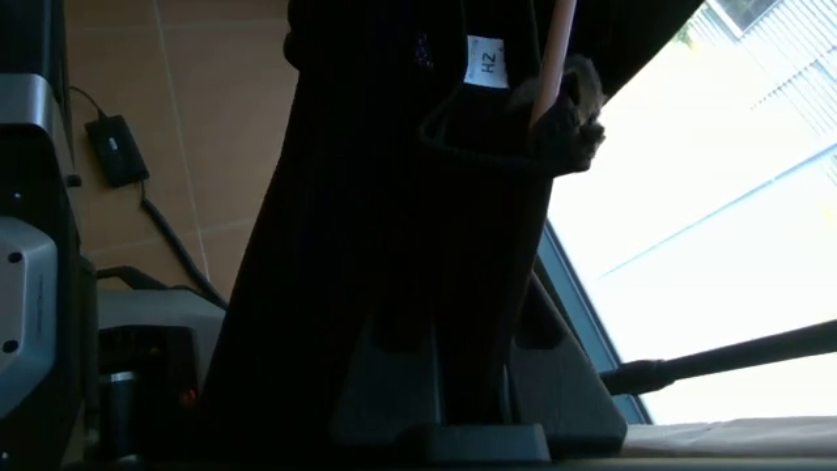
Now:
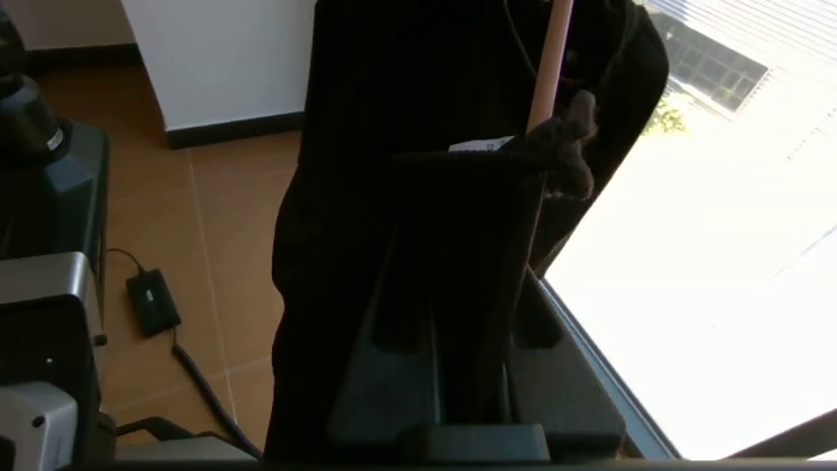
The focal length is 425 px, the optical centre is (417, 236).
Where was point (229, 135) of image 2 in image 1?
out of view
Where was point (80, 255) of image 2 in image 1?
[40, 79]
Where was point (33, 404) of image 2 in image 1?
[8, 240]
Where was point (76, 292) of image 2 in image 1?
[40, 122]
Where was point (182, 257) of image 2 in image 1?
[148, 105]
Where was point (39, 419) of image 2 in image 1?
[16, 255]
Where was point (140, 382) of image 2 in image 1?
[109, 232]
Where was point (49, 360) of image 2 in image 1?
[17, 195]
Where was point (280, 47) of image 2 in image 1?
out of view
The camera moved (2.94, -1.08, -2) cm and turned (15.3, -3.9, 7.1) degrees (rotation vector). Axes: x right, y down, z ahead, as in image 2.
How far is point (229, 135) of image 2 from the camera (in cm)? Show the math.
Match in image 1: out of view, so can't triangulate
Depth: about 180.7 cm
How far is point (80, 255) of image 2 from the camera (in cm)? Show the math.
Match in image 1: (40, 79)
Lens distortion: small
Without the rotation = (40, 79) rotated by (-15.3, 3.9, -7.1) degrees = (96, 244)
Parallax in x = 96 - 80 = 16 px
Pixels from centre = 96 - 417 = -321 px
Depth = (focal length * move right - pixels from centre * move ahead) / parallax = (425 * 2.94 - (-321) * (-2)) / 16 = (1249.5 - 642) / 16 = 607.5 / 16 = 38.0 cm
